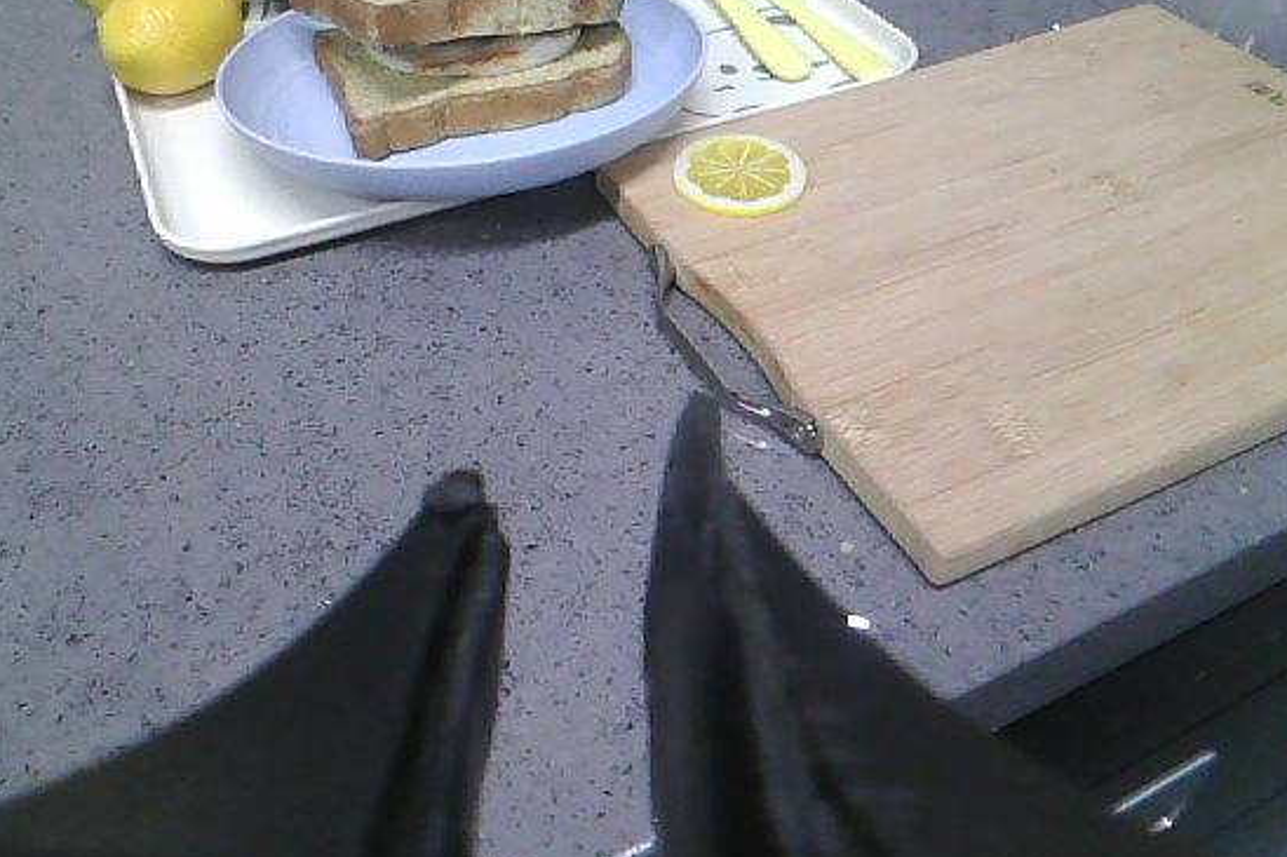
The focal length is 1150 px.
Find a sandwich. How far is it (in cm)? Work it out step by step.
Location: (445, 45)
Endpoints: (319, 65), (625, 32)
Size in pixels = √((625 - 319)² + (65 - 32)²) = 308 px
Real size ≈ 14.7 cm
Depth = focal length · real size / size in pixels = 1150 · 14.7 / 308 = 54.9 cm
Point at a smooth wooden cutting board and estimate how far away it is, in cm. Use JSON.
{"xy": [1050, 285], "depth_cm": 43.7}
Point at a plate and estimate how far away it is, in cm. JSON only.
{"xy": [278, 99], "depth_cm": 55.5}
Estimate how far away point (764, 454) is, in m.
0.394
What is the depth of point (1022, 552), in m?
0.362
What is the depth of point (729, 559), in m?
0.099
